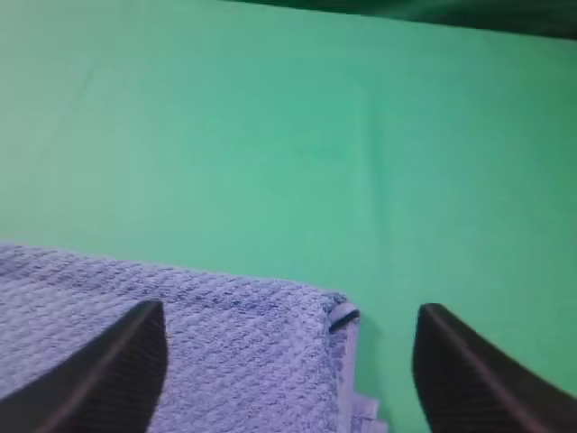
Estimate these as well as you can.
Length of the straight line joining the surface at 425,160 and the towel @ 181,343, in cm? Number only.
23.0
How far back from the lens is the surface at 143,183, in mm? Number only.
362
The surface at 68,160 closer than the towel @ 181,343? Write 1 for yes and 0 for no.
0
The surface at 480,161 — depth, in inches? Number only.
14.0
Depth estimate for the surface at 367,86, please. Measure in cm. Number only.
40.4
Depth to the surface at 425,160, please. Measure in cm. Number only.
35.8
